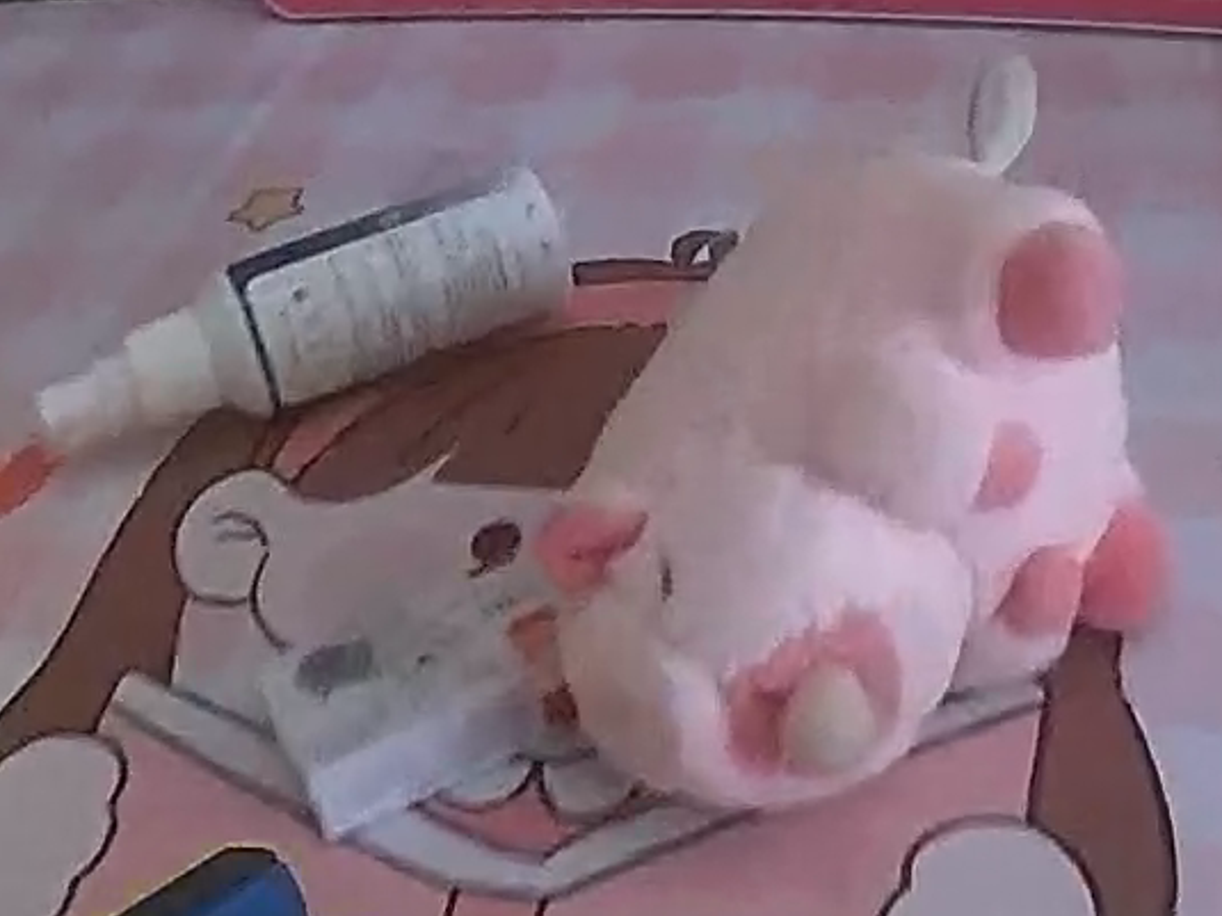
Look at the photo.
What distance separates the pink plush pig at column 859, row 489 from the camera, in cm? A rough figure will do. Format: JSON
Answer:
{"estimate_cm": 25}
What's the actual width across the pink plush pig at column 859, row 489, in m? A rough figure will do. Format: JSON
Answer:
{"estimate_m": 0.09}
